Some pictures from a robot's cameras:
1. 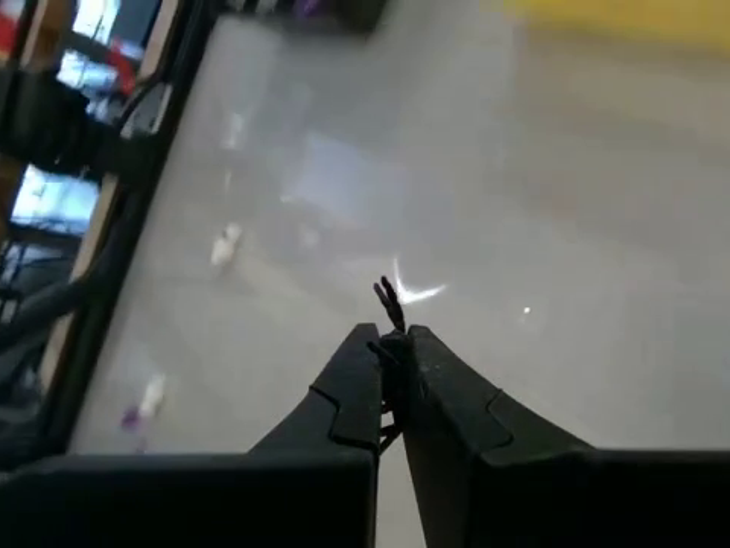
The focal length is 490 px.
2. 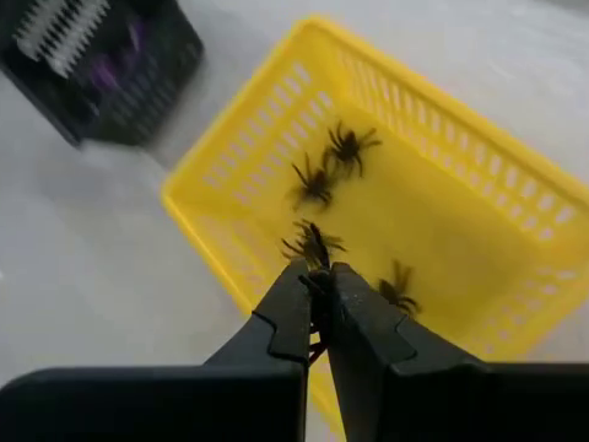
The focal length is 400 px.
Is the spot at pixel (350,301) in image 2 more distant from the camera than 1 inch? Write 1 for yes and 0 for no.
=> 1
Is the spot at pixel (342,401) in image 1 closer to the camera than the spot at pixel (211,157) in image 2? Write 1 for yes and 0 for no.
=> 1
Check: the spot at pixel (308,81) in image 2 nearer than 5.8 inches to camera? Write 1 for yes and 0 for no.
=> 0
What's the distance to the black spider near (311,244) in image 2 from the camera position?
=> Roughly 8.4 inches
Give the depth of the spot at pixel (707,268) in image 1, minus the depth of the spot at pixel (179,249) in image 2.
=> -3.0 inches
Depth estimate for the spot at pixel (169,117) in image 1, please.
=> Roughly 20.3 inches
